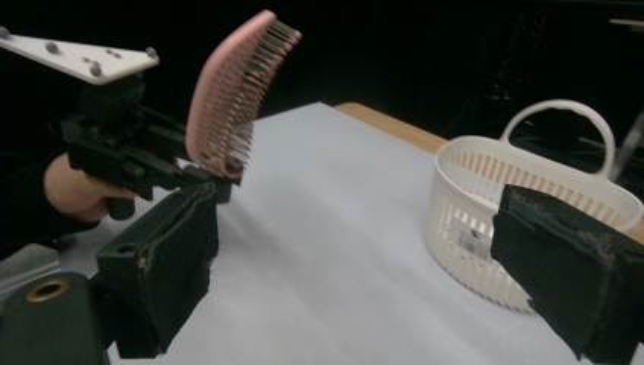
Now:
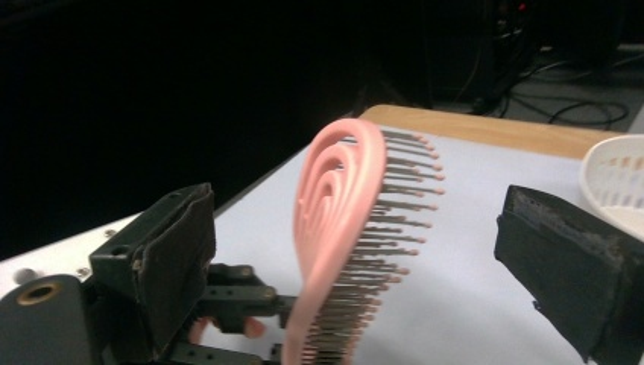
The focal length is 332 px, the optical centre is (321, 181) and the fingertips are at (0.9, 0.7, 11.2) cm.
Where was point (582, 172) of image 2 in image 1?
[437, 158]
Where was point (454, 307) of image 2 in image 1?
[336, 232]
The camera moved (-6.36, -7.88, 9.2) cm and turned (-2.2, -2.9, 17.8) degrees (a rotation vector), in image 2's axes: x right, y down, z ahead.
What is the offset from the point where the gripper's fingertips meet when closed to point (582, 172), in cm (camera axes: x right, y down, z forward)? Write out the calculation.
In image 1: (437, 158)
Lens distortion: small
With the camera's turn undone = (437, 158) rotated by (2.2, 2.9, -17.8) degrees = (442, 107)
Disparity in x = 442 - 582 = -140 px
Pixels from centre = 442 - 321 = 121 px
Depth = (focal length · move right - pixels from centre · move ahead) / disparity = (332 · (-6.36) - 121 · 9.2) / (-140) = (-2111.52 - 1113.2) / (-140) = -3224.72 / (-140) = 23.0 cm
Right of the camera ≈ 18.3 cm
Down from the camera ≈ -0.7 cm
From the fingertips = (right, down, depth) - fingertips = (18.3, -0.7, 23.0) - (0.9, 0.7, 11.2) = (17.4, -1.4, 11.8) cm
If I closed now, would that point be between the fingertips? no
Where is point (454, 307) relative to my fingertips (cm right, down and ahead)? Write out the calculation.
In image 1: (336, 232)
Lens distortion: small
With the camera's turn undone = (336, 232) rotated by (2.2, 2.9, -17.8) degrees = (365, 210)
Disparity in y = 210 - 307 = -97 px
Pixels from centre = 210 - 181 = 29 px
Depth = (focal length · move down - pixels from centre · move ahead) / disparity = (332 · (-7.88) - 29 · 9.2) / (-97) = (-2616.16 - 266.8) / (-97) = -2882.96 / (-97) = 29.7 cm
Right of the camera ≈ 12.1 cm
Down from the camera ≈ 11.4 cm
From the fingertips = (right, down, depth) - fingertips = (12.1, 11.4, 29.7) - (0.9, 0.7, 11.2) = (11.2, 10.7, 18.5) cm
If I closed now, would that point be between the fingertips? no
